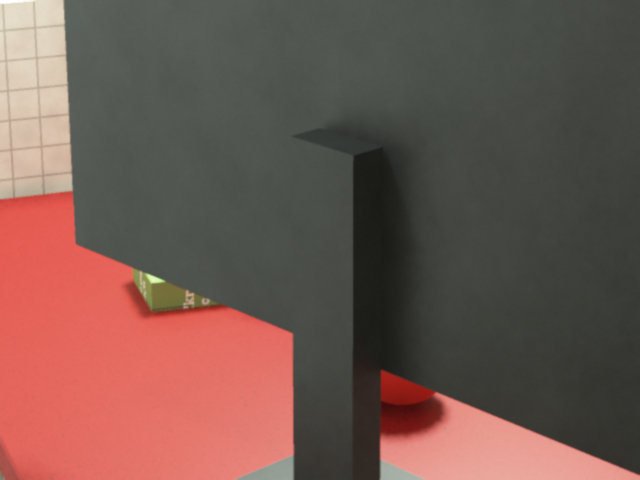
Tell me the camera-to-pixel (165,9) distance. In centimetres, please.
132 centimetres
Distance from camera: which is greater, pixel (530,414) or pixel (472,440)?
Pixel (472,440)
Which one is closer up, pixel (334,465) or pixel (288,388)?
Pixel (334,465)
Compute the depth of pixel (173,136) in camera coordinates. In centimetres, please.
134 centimetres
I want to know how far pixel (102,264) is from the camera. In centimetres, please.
180 centimetres
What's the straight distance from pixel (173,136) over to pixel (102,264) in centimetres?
48 centimetres
